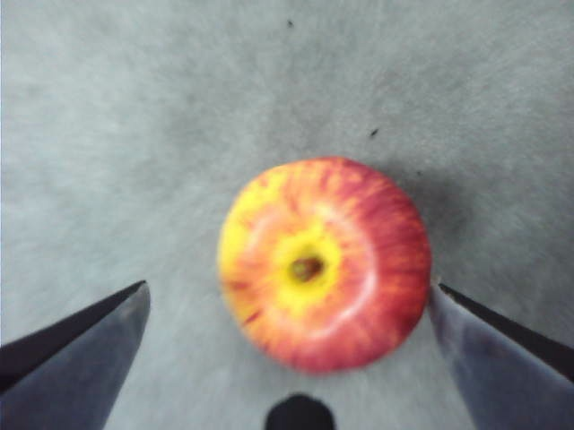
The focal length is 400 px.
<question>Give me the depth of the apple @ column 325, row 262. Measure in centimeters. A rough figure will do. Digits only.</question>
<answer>12</answer>
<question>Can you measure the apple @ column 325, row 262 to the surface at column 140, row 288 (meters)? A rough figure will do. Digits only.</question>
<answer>0.06</answer>
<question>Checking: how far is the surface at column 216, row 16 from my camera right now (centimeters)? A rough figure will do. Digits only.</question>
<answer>20</answer>
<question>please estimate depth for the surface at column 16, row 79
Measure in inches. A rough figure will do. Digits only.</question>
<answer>9</answer>
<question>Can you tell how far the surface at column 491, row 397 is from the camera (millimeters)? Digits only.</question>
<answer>100</answer>
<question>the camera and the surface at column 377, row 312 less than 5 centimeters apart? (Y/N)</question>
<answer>N</answer>
